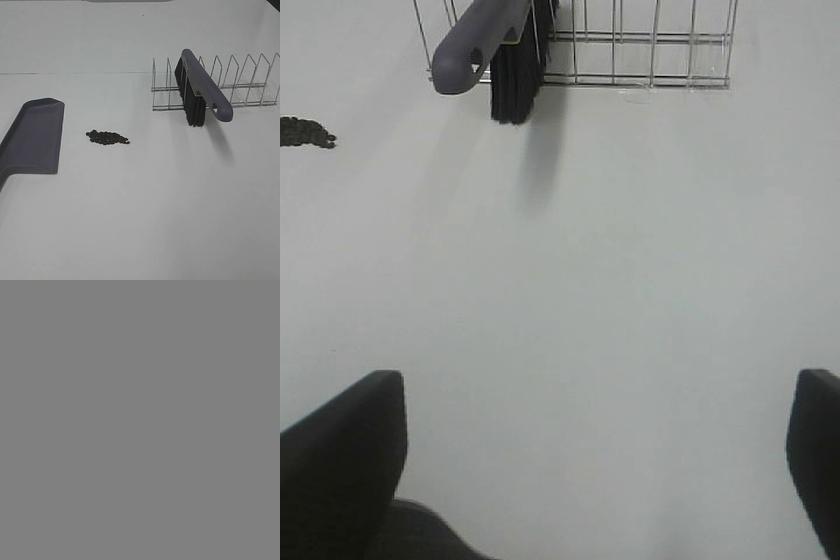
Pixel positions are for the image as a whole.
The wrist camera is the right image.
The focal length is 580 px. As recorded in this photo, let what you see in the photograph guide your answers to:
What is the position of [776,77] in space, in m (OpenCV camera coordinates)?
(0.215, -0.201, 0.565)

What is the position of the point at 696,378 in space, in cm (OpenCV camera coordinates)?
(8.9, 6.5, 38.0)

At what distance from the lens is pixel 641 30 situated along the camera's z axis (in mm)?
631

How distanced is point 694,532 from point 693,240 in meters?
0.212

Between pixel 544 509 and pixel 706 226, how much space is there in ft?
0.796

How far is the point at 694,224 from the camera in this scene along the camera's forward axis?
18.08 inches

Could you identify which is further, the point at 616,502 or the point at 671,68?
the point at 671,68

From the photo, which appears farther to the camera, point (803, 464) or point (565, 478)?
point (565, 478)

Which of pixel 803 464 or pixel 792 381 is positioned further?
pixel 792 381

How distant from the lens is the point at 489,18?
0.423m

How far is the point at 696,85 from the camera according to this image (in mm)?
566

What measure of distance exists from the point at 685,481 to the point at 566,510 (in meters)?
0.071

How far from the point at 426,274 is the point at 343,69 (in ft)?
0.984

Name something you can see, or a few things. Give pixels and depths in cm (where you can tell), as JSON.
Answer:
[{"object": "brush", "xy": [475, 40], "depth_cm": 39.7}, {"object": "wire rack", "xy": [656, 48]}]

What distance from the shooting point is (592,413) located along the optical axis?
1.221 feet

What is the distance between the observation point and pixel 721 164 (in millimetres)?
498

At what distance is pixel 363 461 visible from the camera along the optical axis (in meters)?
0.102

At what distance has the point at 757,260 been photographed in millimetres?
434
